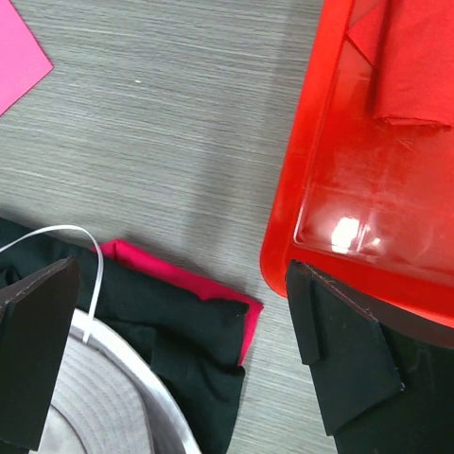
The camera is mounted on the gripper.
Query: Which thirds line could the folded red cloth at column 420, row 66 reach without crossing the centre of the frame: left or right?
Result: right
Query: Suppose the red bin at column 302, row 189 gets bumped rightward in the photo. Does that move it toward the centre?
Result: no
